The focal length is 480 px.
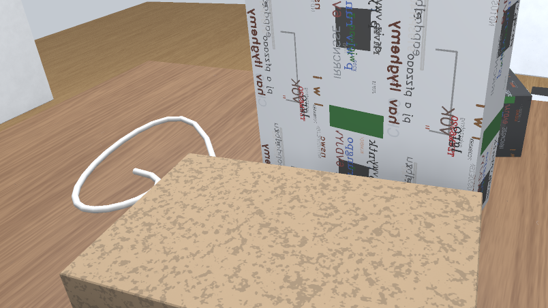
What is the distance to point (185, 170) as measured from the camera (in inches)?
15.73

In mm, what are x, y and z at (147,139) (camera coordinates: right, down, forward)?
(-148, -17, 556)

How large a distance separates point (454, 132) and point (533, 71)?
1510 mm

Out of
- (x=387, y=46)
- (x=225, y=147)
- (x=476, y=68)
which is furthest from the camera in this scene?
(x=225, y=147)

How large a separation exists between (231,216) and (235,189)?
1.37 inches

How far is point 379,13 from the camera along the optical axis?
1.073ft

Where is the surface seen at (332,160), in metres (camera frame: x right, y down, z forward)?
(0.051, 0.006, 0.413)

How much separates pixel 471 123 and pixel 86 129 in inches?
17.95

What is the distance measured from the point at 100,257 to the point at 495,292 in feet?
0.847

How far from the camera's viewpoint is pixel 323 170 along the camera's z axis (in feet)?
1.393

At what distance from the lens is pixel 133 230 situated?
1.093 feet

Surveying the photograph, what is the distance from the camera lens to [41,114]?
0.650m

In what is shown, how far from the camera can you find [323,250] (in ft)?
0.982

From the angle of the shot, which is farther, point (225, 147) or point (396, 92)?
point (225, 147)

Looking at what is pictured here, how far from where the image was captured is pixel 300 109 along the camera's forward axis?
1.344ft

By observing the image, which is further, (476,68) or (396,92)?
(396,92)

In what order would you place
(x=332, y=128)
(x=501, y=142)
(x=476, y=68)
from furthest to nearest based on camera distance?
(x=501, y=142) > (x=332, y=128) > (x=476, y=68)

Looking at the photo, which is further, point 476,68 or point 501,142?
point 501,142

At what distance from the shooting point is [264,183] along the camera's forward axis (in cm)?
37.2

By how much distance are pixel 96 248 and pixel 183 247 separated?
2.36 inches

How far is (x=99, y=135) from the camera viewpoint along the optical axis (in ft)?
1.892

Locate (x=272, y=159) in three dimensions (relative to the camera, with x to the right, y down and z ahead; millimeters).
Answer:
(-1, 5, 459)
